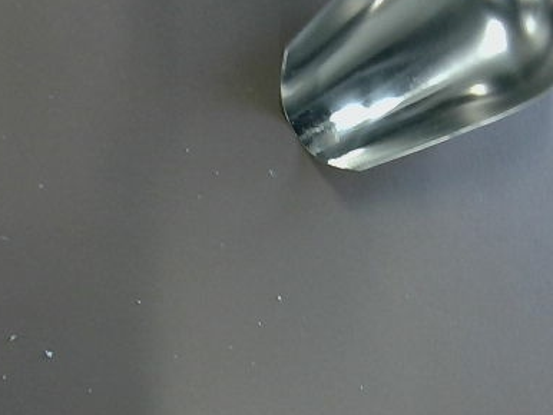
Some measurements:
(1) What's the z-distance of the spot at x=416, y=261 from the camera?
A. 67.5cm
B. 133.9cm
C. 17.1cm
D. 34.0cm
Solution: D
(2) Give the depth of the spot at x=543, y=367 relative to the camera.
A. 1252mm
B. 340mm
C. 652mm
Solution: B
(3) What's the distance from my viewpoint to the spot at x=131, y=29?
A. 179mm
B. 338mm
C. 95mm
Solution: B
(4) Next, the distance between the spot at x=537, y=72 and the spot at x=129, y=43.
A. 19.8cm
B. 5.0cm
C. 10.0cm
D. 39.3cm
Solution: A
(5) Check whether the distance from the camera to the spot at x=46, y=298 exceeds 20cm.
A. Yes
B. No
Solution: A
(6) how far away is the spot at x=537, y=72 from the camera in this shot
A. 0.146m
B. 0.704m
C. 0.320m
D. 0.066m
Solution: C
